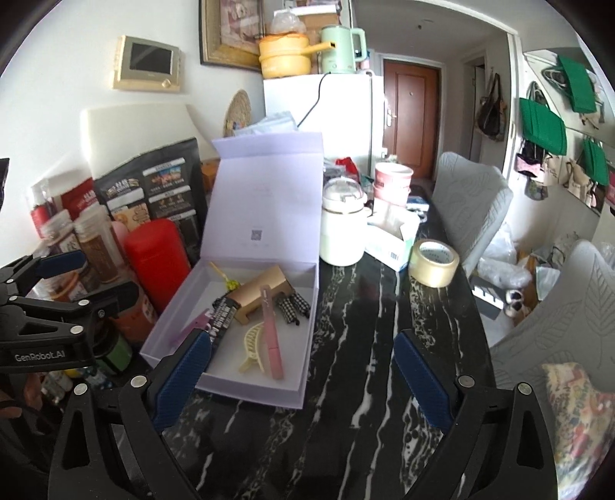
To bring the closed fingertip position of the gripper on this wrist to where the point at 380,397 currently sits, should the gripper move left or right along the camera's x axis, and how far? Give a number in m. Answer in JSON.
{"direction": "right", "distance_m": 0.099}

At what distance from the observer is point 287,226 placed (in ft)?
1.335

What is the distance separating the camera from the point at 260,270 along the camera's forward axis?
1.365 feet

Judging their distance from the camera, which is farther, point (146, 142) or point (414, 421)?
point (146, 142)

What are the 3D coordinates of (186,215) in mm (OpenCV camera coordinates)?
(-221, -89, 408)

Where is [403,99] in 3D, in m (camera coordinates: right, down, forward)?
(1.548, -2.500, 2.748)

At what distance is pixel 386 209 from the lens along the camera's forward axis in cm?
46.2

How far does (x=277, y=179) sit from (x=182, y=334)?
1.060 feet

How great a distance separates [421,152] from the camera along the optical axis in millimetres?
3168

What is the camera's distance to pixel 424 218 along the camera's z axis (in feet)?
2.078

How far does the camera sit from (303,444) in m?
0.214

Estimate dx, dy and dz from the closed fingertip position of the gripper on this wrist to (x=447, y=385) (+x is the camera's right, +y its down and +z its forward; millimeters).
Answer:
(51, 7, -64)

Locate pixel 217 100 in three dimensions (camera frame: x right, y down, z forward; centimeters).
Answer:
(-31.0, -59.0, 67.4)

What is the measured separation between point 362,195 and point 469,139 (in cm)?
296.2

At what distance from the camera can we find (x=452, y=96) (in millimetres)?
2105

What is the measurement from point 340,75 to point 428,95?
10.319ft

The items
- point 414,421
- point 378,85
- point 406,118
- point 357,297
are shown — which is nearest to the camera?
point 414,421

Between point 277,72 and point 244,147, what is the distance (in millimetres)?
641

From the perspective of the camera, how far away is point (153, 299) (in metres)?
0.351

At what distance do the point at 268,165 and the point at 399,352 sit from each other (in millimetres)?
427

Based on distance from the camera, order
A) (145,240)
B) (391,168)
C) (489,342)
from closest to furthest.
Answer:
(145,240)
(391,168)
(489,342)

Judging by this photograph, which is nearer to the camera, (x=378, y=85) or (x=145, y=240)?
(x=145, y=240)

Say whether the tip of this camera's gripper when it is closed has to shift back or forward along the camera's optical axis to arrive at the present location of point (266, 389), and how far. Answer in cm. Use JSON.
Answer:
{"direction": "forward", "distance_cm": 9.9}

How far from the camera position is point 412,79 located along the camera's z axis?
8.179 ft

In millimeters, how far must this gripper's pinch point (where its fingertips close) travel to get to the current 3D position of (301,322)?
240

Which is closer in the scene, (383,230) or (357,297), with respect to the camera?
(357,297)

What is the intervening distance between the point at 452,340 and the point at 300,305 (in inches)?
10.14
